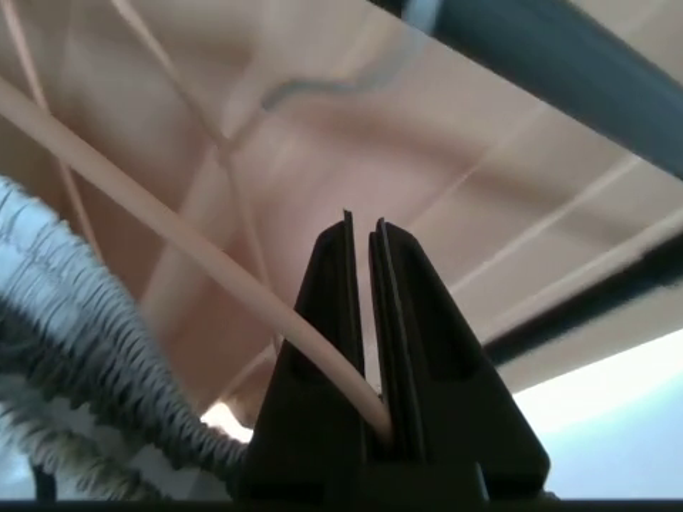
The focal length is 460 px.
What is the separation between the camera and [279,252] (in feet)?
1.752

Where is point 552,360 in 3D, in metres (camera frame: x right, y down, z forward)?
(0.442, 0.219, 0.965)

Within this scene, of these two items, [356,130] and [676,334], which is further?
[676,334]

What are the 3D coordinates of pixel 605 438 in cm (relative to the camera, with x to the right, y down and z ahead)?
(55.3, 38.3, 96.3)

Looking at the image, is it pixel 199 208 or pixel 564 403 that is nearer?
pixel 199 208

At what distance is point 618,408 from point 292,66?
0.982m

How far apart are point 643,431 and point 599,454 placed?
0.106m

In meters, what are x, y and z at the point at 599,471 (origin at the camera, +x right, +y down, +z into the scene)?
(0.543, 0.453, 0.965)

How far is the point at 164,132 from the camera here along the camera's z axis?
14.05 inches

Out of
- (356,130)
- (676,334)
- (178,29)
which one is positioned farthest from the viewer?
(676,334)

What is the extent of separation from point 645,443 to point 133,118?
1055 millimetres

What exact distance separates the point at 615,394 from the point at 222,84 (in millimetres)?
998

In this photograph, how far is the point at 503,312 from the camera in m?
0.793

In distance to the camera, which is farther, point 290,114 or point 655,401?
point 655,401

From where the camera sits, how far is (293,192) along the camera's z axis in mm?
444

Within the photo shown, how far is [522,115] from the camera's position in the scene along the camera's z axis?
1.301ft

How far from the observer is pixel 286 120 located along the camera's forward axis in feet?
1.191

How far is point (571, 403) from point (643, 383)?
158 millimetres

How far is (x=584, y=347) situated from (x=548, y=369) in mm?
127

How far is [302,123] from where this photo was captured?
0.368 meters

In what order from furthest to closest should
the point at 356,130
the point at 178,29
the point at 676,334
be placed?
the point at 676,334
the point at 356,130
the point at 178,29

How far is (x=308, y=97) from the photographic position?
1.133 feet

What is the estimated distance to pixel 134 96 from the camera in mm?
324
